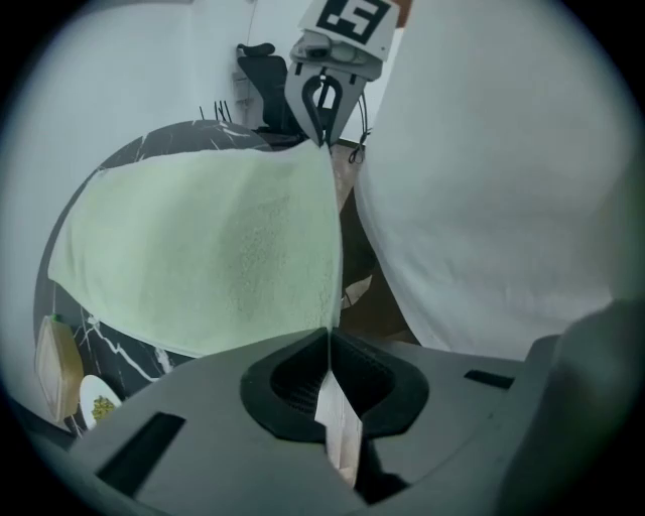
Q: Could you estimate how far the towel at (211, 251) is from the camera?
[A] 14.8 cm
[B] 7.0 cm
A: A
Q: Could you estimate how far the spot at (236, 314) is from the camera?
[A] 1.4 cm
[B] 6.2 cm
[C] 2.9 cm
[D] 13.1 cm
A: D
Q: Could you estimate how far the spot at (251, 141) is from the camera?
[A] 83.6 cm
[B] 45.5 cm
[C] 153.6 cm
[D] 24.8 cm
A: D
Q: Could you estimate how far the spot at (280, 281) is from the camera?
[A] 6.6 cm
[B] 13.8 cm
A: B
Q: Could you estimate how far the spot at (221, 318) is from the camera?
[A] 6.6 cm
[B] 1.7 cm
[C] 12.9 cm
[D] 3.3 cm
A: C
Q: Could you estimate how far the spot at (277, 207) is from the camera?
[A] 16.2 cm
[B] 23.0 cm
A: A
